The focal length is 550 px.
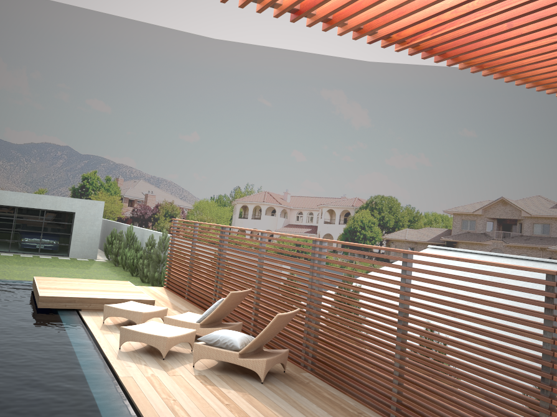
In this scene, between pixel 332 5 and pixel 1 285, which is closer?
pixel 332 5

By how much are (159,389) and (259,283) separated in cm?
337

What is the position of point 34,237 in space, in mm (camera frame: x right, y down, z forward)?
(-11243, 1334, 25403)

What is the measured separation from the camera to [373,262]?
633cm

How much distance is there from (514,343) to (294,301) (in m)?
3.87

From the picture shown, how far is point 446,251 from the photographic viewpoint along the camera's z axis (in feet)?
56.9

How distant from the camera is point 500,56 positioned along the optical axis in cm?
347

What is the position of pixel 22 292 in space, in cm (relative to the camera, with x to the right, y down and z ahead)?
(-513, 167, 1112)

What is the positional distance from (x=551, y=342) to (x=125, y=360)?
4.89 metres

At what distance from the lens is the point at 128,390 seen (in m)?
5.87

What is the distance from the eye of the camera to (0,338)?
741 cm

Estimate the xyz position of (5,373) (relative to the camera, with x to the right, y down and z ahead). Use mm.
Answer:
(-2912, 1755, 5994)

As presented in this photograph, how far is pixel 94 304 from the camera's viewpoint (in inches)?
389

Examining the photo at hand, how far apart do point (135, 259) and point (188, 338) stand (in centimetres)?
1381

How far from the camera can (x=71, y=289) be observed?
10.6 meters

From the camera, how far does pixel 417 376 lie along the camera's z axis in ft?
18.3

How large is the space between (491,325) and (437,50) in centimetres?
250

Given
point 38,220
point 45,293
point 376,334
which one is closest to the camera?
point 376,334

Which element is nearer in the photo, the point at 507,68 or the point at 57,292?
the point at 507,68

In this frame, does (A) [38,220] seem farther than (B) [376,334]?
Yes

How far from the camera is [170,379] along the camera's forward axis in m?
6.42

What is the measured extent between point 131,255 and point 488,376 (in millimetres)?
17676

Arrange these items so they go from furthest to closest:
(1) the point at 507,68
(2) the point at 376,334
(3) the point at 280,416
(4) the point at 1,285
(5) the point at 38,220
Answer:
(5) the point at 38,220 > (4) the point at 1,285 > (2) the point at 376,334 > (3) the point at 280,416 > (1) the point at 507,68
